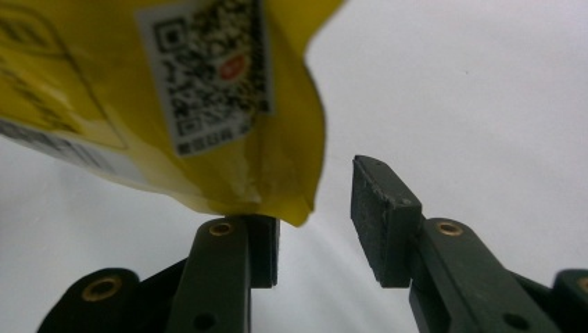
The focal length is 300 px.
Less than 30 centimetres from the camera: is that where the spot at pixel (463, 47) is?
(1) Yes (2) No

1

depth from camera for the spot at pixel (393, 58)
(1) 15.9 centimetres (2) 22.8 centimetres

2

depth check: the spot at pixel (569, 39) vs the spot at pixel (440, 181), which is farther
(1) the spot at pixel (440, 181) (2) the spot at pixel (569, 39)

2

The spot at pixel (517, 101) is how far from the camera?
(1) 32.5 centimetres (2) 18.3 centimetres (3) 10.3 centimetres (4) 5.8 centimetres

2

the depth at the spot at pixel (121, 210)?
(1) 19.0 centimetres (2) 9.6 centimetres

1

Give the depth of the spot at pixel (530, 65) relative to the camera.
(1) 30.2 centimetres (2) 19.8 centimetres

2

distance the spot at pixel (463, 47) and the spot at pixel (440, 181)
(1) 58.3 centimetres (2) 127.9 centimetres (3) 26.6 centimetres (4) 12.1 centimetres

4

